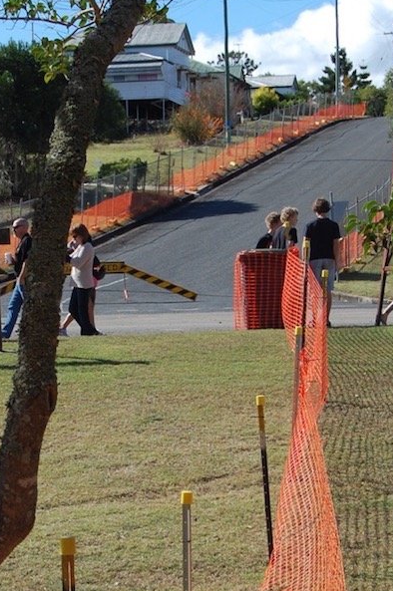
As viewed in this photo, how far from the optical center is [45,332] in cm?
428

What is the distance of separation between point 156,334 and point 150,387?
4246mm

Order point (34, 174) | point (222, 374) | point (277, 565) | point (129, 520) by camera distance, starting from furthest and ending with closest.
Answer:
1. point (34, 174)
2. point (222, 374)
3. point (129, 520)
4. point (277, 565)

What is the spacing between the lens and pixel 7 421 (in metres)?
4.38

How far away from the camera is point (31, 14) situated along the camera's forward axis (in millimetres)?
6730

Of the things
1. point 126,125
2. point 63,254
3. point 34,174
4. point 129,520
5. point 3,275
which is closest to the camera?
point 63,254

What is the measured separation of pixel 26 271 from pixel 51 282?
21 centimetres

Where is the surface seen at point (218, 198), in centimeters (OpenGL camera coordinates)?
(82, 358, -4926)

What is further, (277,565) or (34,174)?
(34,174)

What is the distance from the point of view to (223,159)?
57394mm

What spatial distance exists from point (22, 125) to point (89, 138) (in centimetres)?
4410

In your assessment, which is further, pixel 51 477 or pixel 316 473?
pixel 51 477

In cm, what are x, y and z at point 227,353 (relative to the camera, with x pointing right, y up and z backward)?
(41, -76, -1713)

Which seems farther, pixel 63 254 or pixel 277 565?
pixel 277 565

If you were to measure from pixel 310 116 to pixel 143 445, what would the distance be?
64.9 m

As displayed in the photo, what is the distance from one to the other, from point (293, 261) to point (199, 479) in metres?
5.88

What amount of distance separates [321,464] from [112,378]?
239 inches

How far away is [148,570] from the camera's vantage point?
981 cm

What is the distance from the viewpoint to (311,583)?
27.4 feet

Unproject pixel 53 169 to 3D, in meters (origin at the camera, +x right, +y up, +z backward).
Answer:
(-0.47, 0.42, -4.37)

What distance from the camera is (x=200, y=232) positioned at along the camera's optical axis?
138 ft

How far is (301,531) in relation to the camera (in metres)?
9.30

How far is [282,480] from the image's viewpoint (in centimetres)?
1058
